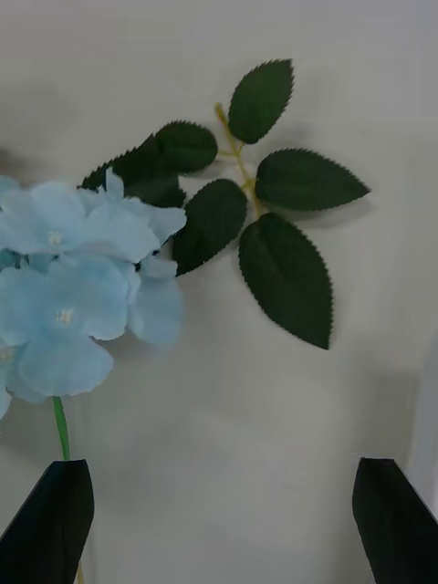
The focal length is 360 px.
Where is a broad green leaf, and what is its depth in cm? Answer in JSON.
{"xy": [286, 275], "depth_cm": 19.2}
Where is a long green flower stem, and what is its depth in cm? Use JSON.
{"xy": [61, 422], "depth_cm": 20.3}
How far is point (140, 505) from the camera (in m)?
0.190
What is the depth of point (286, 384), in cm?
18.6
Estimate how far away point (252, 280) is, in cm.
19.5
